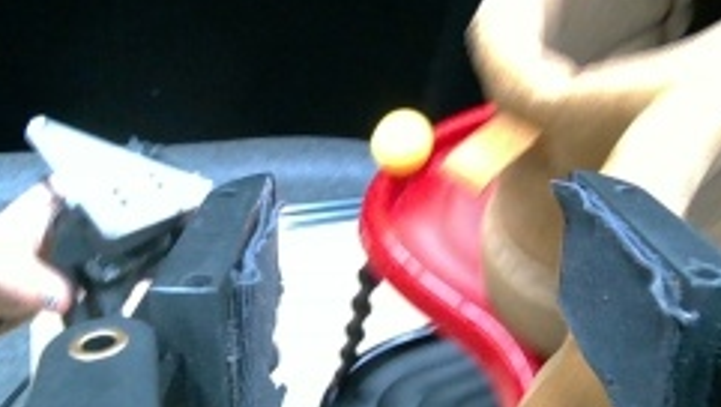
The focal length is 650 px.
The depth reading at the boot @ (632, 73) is seventeen centimetres.
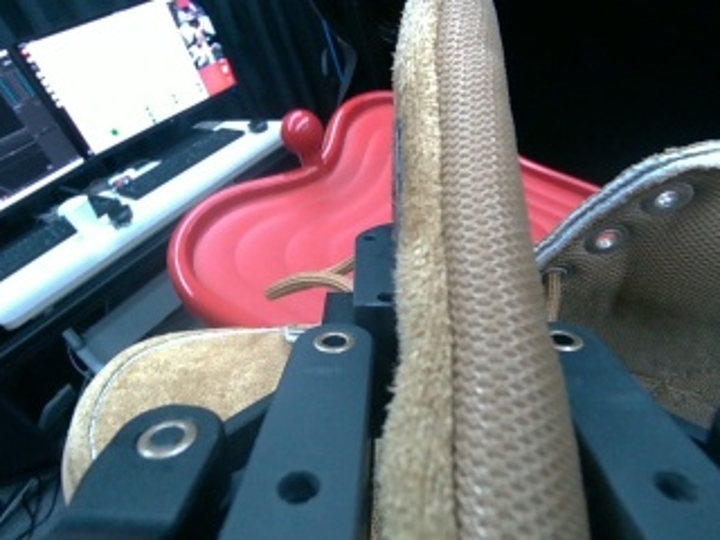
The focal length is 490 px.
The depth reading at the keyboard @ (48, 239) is one hundred thirty-six centimetres.
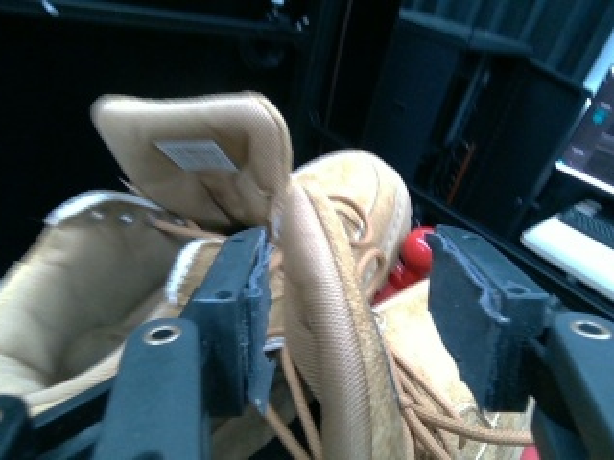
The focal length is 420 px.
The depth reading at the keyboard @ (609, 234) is one hundred twenty-seven centimetres.
